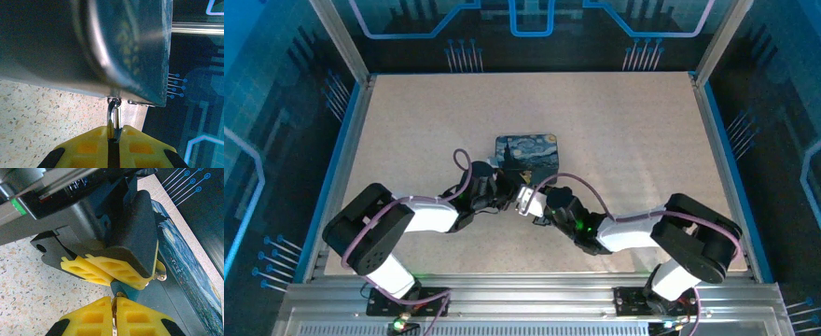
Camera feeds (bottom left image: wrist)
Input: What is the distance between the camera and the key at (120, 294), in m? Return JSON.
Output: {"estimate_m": 0.098}
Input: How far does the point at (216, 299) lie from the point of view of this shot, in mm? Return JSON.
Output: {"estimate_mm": 173}
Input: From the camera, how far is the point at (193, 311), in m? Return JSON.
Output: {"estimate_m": 0.122}
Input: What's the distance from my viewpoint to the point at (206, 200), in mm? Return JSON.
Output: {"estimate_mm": 468}
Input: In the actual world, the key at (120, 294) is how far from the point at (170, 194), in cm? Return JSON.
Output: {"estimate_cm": 56.6}
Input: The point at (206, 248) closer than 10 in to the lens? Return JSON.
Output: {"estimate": false}
